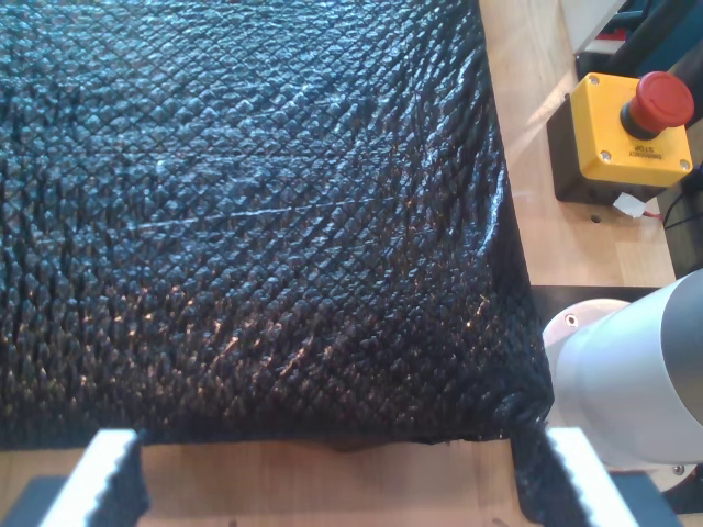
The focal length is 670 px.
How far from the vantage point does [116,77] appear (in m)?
0.35

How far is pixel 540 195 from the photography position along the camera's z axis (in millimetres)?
482

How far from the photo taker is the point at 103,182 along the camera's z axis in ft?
1.05

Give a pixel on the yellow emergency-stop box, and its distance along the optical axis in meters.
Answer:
(621, 130), 0.445 meters

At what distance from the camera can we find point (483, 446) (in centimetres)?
40.9

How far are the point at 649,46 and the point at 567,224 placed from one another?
0.464 ft

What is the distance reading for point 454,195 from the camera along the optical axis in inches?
14.23

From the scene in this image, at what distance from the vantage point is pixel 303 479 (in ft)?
1.24

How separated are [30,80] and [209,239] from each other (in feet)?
0.42

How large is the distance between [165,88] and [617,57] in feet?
1.11

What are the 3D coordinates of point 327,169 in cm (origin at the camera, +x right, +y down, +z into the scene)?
(-1.3, -5.2, 35.0)

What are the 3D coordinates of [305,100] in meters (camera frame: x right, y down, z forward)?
(-0.026, -0.092, 0.367)

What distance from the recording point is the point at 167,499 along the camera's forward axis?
36.1 cm

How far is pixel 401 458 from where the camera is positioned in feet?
1.30

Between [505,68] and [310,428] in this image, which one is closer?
[310,428]

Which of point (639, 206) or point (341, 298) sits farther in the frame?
point (639, 206)
